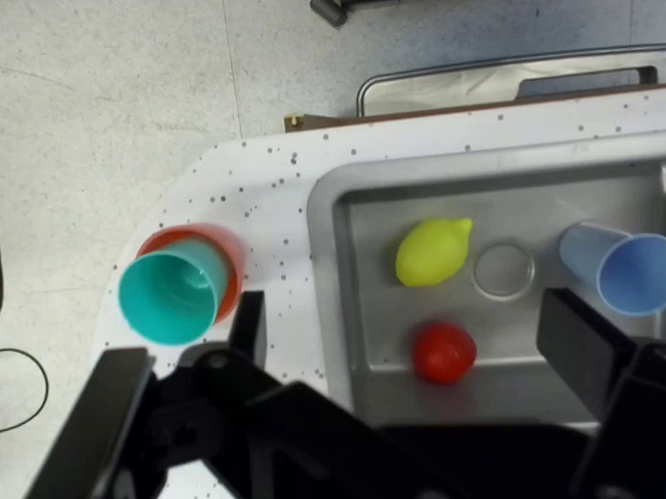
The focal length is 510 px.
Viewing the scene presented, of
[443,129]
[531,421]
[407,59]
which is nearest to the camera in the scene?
[443,129]

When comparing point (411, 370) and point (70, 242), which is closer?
point (411, 370)

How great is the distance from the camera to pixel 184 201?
0.991 feet

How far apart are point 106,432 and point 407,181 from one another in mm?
225

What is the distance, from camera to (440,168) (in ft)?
0.932

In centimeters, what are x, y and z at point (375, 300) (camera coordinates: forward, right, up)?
(36.2, 3.0, -3.6)

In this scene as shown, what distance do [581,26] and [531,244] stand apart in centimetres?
59.0

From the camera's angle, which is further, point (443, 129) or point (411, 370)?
point (411, 370)

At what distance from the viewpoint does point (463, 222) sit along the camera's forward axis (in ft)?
1.119

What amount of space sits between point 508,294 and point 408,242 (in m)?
0.080

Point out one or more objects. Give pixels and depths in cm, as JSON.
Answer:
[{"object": "upright blue cup", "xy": [643, 273], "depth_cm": 27.9}, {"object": "yellow lemon", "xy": [433, 254], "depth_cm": 33.5}, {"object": "round drain", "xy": [504, 271], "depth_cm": 35.2}, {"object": "speckled counter", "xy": [277, 208], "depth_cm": 29.8}, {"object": "teal cup", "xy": [172, 295], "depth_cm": 28.0}, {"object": "sink", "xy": [499, 166], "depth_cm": 28.1}]

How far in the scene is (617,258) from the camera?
0.948ft

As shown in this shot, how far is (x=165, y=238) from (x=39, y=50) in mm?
753

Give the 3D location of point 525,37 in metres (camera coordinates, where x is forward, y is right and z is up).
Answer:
(0.781, 0.291, 0.322)

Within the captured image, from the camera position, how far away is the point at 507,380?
354 millimetres

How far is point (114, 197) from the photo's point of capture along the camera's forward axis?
2.859 ft

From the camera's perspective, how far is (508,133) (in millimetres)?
278

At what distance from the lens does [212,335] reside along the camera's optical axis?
0.318m
